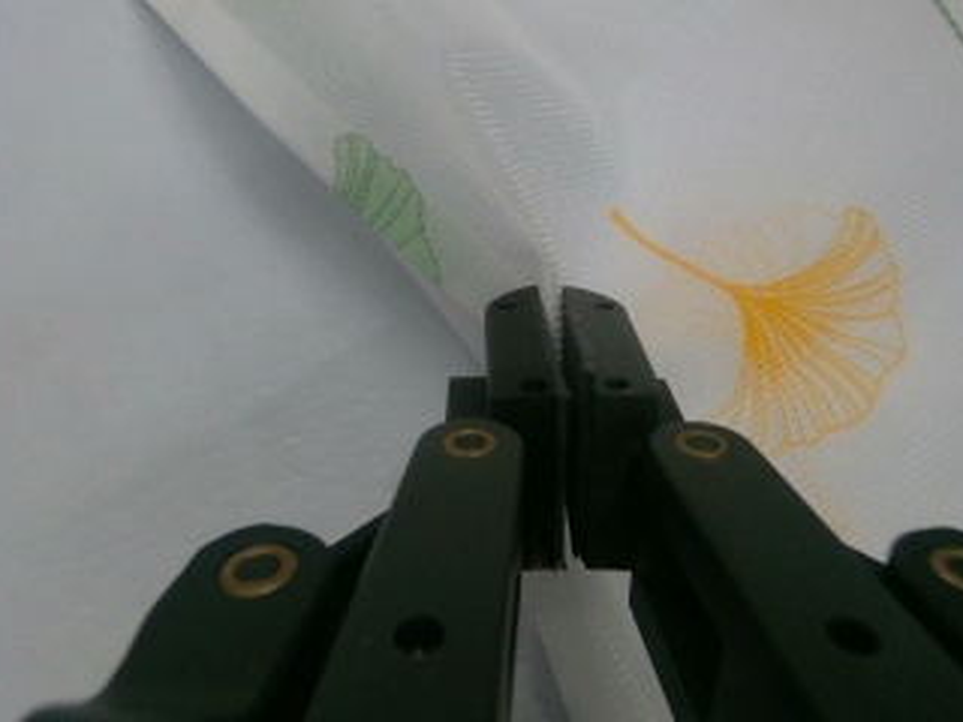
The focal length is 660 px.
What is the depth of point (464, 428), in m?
0.08
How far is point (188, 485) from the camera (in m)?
0.11
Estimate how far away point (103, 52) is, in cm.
13.9
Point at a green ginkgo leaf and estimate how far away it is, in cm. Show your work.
Location: (374, 185)
Edges: (374, 224), (414, 183)
Apparent size = sqrt((414 - 374)^2 + (224 - 183)^2) = 57 px
Real size: about 1.1 cm
Distance = focal length * real size / apparent size = 660 * 1.1 / 57 = 12.7 cm
